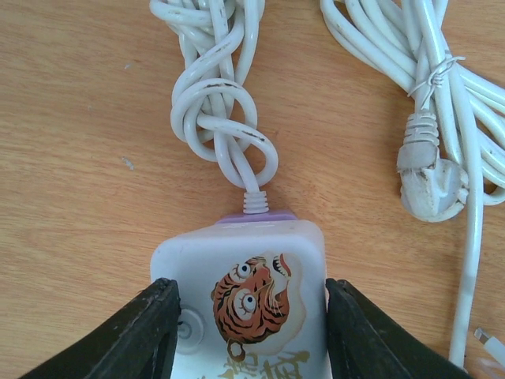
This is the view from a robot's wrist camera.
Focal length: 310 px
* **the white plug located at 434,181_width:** 29 mm
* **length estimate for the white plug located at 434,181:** 58 mm
